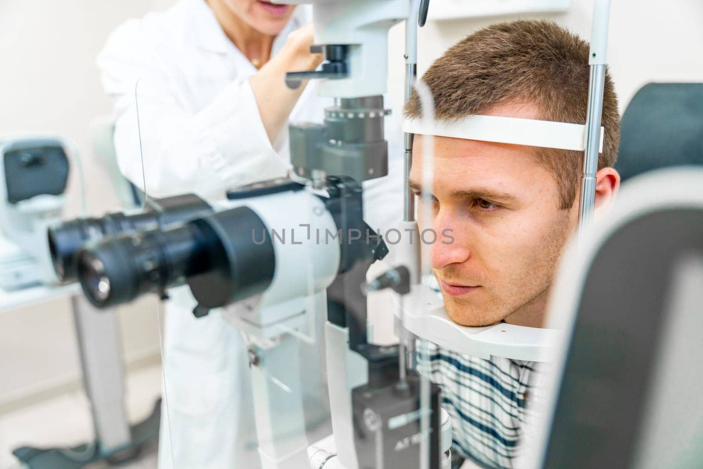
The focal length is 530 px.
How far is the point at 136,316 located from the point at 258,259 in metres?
1.28

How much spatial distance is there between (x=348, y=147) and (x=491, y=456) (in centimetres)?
78

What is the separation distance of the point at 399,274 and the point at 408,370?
0.09 metres

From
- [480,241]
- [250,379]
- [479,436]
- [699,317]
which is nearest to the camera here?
[699,317]

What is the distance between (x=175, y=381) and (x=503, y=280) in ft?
1.55

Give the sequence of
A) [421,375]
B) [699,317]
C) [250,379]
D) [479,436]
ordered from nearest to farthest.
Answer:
[699,317] < [421,375] < [250,379] < [479,436]

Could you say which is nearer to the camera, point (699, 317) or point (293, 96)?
point (699, 317)

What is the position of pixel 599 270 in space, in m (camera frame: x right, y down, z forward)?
(0.12, 0.02, 0.26)

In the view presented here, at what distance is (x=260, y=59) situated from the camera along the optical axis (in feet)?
2.27

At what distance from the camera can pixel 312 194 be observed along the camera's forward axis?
1.55 ft

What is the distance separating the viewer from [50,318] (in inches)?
90.1

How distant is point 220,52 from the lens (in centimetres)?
70

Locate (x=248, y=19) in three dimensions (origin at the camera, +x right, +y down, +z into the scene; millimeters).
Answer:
(-133, -277, 681)

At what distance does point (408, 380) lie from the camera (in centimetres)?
46

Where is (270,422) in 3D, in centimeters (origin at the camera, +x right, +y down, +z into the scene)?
(-8, 20, 55)

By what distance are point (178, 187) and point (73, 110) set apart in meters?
2.14

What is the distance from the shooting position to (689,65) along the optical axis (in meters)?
0.97

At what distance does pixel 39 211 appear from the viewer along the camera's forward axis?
2.87ft

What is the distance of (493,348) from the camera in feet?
2.18

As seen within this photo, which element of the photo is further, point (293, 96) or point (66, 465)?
point (66, 465)

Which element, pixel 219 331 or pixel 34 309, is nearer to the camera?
pixel 219 331

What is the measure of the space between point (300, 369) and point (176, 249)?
19 cm

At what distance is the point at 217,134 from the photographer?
0.56m
